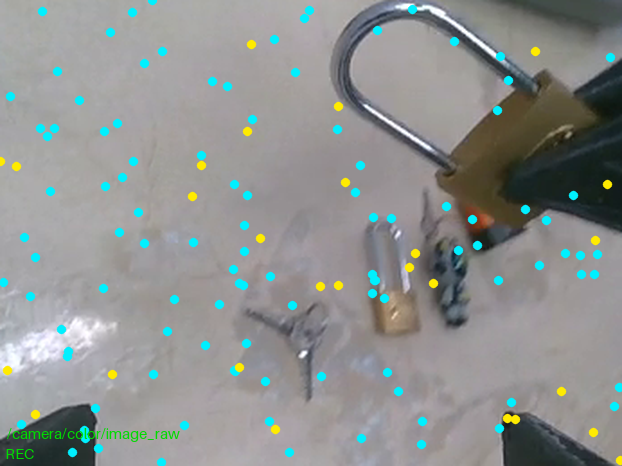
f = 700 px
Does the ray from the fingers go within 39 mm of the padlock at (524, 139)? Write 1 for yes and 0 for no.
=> 0
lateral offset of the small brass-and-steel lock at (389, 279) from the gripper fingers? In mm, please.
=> right: 45 mm
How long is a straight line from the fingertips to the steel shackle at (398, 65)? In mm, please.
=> 407 mm
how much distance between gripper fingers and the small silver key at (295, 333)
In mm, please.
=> 242 mm
